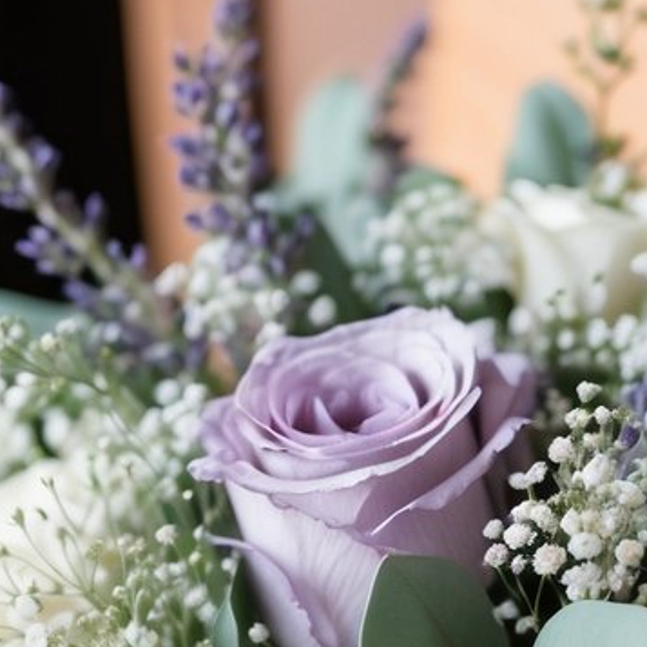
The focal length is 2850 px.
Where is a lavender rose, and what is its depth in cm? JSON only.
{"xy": [363, 464], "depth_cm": 53.5}
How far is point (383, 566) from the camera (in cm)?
52.6
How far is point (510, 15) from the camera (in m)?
0.79
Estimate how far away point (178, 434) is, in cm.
58.8
